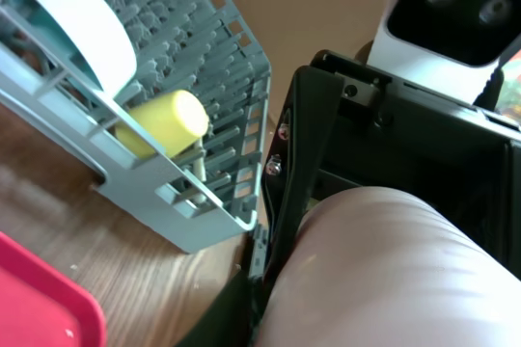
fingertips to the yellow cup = 10.7in
